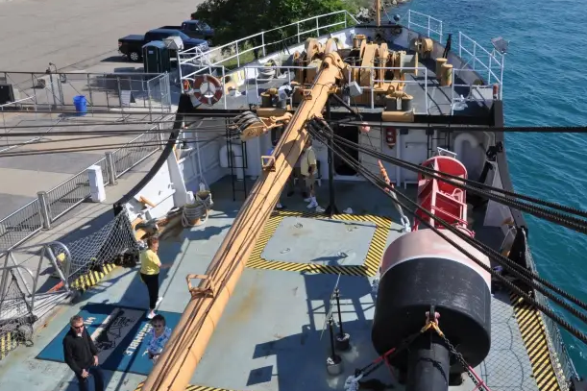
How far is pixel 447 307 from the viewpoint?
832 cm

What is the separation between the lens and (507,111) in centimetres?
3294

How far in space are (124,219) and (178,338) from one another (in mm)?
7186

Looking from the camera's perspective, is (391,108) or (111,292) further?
(391,108)

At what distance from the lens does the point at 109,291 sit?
12.3 meters

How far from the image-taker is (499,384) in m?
9.42

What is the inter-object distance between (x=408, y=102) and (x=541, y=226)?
408 inches

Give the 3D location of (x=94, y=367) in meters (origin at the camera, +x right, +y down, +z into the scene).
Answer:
(-2.90, 2.51, 9.40)

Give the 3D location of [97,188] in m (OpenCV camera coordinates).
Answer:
(-5.93, -0.22, 19.22)

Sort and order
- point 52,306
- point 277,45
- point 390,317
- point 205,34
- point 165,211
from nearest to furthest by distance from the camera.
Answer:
1. point 390,317
2. point 52,306
3. point 165,211
4. point 277,45
5. point 205,34

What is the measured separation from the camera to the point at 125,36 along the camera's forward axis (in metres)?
45.8

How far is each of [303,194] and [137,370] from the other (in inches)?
256

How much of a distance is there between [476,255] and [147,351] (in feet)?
18.7

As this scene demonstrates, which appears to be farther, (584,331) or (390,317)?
(584,331)

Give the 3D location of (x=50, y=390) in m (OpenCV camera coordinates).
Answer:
(-3.70, 2.97, 9.88)

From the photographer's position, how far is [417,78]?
18176 mm

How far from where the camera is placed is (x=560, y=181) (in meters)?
25.0

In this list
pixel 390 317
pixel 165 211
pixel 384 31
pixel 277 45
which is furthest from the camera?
pixel 277 45

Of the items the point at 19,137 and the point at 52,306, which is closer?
the point at 52,306

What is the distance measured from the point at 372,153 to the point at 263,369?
12.9ft

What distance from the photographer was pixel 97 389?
953 cm

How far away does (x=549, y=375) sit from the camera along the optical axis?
9.53m

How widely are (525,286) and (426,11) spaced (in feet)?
184
